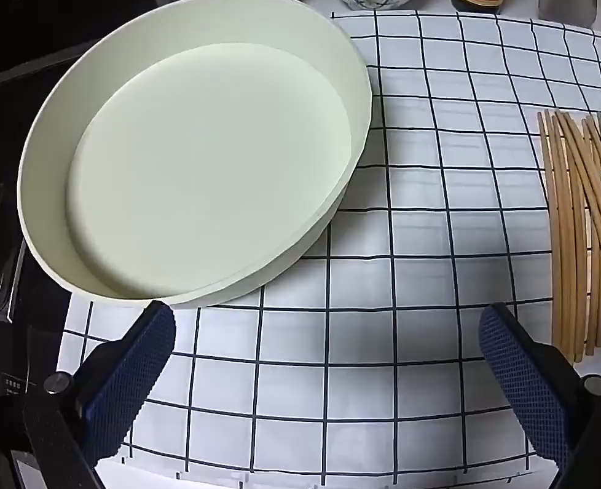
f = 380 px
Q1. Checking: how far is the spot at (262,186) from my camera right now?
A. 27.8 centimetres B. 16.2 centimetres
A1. A

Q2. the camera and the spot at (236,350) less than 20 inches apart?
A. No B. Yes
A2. B

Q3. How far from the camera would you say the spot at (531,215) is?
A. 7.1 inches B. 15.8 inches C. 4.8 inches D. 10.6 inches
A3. D

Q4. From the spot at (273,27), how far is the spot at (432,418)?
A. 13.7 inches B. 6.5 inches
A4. A

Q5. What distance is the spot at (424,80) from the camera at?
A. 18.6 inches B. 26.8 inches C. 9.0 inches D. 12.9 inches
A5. D

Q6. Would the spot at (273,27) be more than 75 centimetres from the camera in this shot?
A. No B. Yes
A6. A

